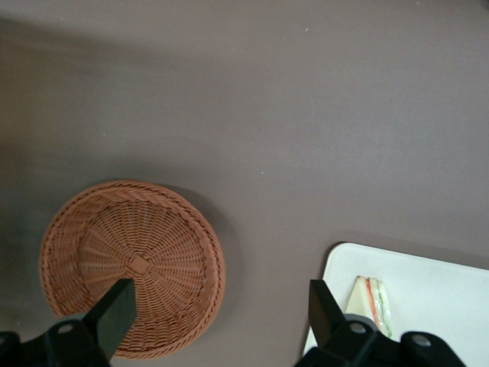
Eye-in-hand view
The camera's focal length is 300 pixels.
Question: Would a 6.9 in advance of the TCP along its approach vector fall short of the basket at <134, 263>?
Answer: Yes.

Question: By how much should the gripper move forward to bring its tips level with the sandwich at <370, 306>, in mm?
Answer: 317 mm.

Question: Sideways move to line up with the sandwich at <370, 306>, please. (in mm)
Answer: Right by 230 mm.

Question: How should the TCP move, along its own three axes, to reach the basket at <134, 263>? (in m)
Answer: Left by 0.176 m, then down by 0.130 m, then forward by 0.319 m.

